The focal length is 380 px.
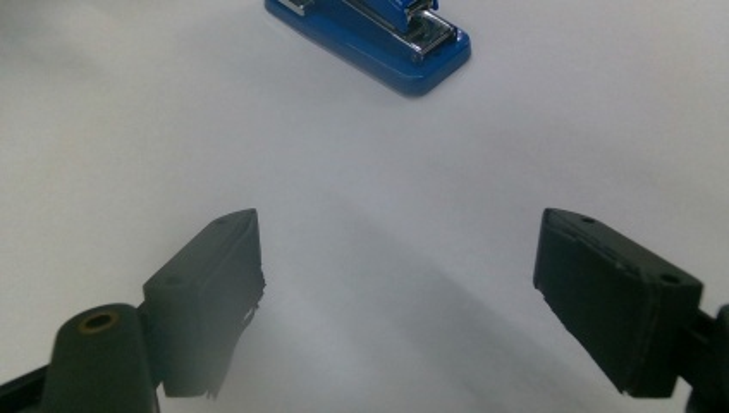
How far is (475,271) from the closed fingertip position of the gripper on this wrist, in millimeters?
50

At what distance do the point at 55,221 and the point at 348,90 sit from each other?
0.503 feet

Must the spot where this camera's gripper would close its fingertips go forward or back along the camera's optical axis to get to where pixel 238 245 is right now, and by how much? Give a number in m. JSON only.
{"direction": "back", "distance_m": 0.031}

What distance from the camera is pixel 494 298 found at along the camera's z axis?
5.43 inches

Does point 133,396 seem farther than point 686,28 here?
No

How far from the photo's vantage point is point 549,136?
0.557 feet

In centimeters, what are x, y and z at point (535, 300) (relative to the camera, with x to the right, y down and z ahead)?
(6.3, 3.4, 13.6)

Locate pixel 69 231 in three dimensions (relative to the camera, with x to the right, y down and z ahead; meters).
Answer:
(-0.135, 0.012, 0.170)

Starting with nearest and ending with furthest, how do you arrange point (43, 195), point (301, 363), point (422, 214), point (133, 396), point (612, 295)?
point (133, 396) → point (612, 295) → point (301, 363) → point (422, 214) → point (43, 195)

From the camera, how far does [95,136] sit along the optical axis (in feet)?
0.65

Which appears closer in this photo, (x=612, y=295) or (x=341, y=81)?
(x=612, y=295)

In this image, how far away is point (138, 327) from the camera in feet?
0.20

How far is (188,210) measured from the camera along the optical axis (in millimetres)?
169

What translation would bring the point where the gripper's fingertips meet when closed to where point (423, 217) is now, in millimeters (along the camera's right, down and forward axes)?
(16, -2, 44)

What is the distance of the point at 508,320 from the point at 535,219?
44 mm

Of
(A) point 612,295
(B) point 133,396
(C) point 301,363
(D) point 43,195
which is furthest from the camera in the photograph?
(D) point 43,195

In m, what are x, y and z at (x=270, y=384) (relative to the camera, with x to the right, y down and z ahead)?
(-0.033, 0.063, 0.131)

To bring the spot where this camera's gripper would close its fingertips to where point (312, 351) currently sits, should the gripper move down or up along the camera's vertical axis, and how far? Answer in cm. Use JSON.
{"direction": "down", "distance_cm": 4.6}

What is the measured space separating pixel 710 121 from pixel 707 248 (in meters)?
0.07

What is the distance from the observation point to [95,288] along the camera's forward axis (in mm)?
155

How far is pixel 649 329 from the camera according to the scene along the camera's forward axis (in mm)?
64

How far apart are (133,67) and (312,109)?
119mm

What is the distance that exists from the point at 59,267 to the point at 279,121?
0.12m

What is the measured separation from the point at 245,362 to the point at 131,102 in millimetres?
160

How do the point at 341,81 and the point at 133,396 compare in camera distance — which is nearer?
the point at 133,396

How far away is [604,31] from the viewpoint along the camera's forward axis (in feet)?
0.65

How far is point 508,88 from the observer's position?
0.610 feet
